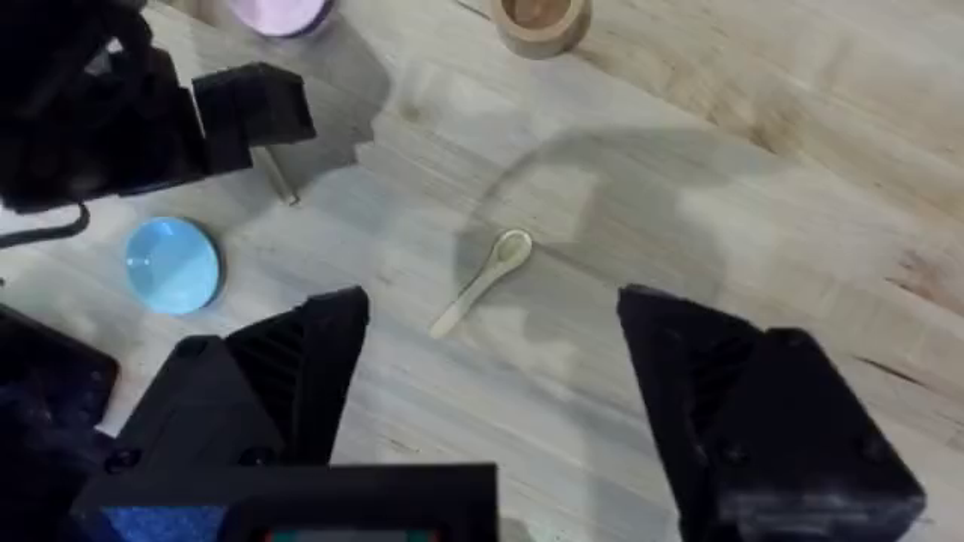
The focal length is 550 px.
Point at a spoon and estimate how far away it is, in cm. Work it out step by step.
Position in the image: (485, 279)
Edges: (430, 330), (528, 233)
Apparent size = sqrt((528 - 430)^2 + (330 - 233)^2) = 138 px
Physical size ≈ 11.0 cm
Depth = focal length * physical size / apparent size = 550 * 11.0 / 138 = 43.8 cm
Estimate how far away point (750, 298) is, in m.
0.41
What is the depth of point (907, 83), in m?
0.38
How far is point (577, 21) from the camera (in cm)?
34.8
